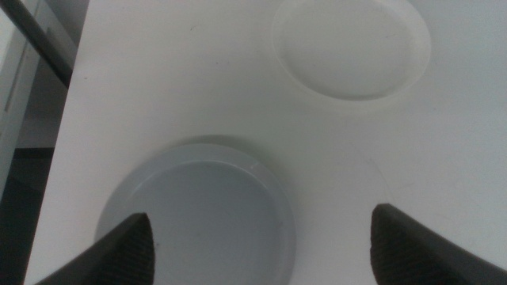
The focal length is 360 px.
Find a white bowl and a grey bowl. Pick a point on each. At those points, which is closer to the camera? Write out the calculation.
White bowl: at (353, 47), depth ≈ 44.5 cm
Grey bowl: at (201, 214), depth ≈ 35.4 cm
Compare the depths: 35.4 < 44.5
Closer: grey bowl
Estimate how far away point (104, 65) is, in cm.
43.9
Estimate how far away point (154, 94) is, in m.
0.42
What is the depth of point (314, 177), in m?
0.37
